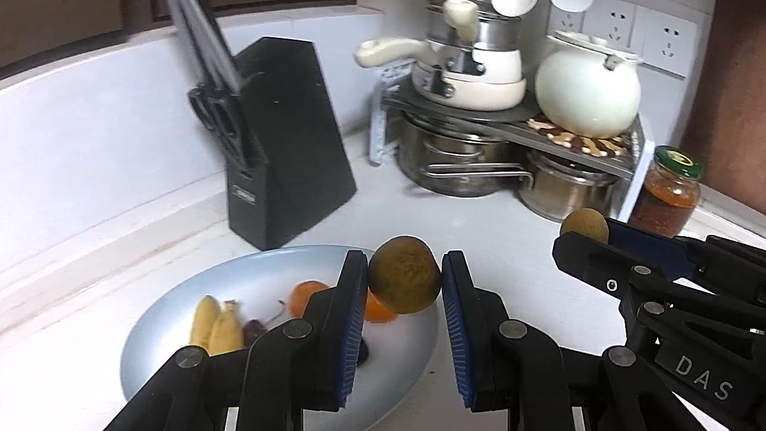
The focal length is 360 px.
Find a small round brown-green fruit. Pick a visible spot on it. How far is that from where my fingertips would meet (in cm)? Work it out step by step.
Where the fingertips would meet: at (403, 263), depth ~ 13.1 cm
Small round brown-green fruit: at (406, 274), depth ~ 10.8 cm
Forward = object depth - fingertip depth = 10.8 - 13.1 = -2.3 cm
Right of the fingertips ~ 0.1 cm
Down from the fingertips ~ -0.2 cm
Total distance = sqrt(forward**2 + right**2 + down**2) = sqrt((-2.3)**2 + 0.1**2 + (-0.2)**2) = 2.3 cm
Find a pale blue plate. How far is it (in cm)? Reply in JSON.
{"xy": [172, 335], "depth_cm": 27.1}
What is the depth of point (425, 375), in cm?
28.5
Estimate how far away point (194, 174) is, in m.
0.407
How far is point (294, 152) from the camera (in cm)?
38.6
